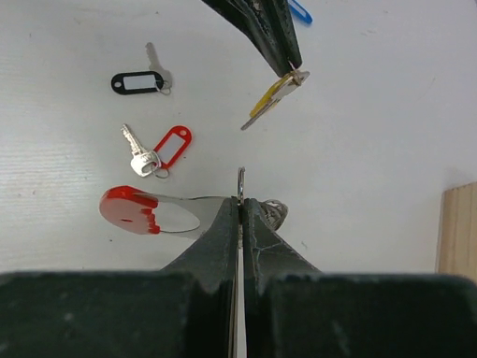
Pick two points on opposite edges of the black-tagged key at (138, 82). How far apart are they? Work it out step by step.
Actual size: about 4.8 cm
Edge pixels: (111, 85), (163, 80)
Size in the image = sqrt((163 - 111)^2 + (85 - 80)^2) = 52 px
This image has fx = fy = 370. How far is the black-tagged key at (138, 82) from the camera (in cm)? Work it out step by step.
Distance = focal length * actual size / size in the image = 370 * 4.8 / 52 = 34.2 cm
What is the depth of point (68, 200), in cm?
29.7
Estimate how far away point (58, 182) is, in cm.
29.8
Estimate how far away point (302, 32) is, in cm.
44.2
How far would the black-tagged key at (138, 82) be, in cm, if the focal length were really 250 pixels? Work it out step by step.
Distance = focal length * actual size / size in the image = 250 * 4.8 / 52 = 23.1 cm
